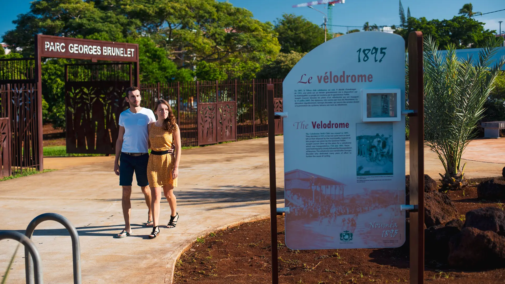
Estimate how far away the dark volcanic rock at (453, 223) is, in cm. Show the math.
Opposite edges: (446, 222), (462, 227)
Real size ~ 17.0 cm
Size in pixels = sqrt((462 - 446)**2 + (227 - 222)**2) = 17 px
Focal length ~ 500 px
Distance = focal length * real size / size in pixels = 500 * 17.0 / 17 = 500.0 cm
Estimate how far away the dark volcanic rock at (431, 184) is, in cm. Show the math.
Opposite edges: (427, 174), (427, 192)
Real size ~ 25.2 cm
Size in pixels = 192 - 174 = 18 px
Distance = focal length * real size / size in pixels = 500 * 25.2 / 18 = 700.0 cm
